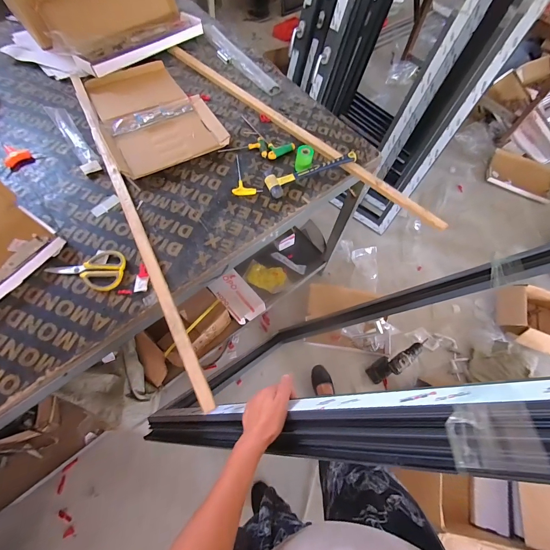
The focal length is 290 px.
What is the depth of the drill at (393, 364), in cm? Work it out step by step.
Edges: (365, 370), (424, 343)
True size ≈ 28.7 cm
Apparent size = √((424 − 365)² + (370 − 343)²) = 65 px
Depth = focal length × true size / apparent size = 290 × 28.7 / 65 = 128.0 cm
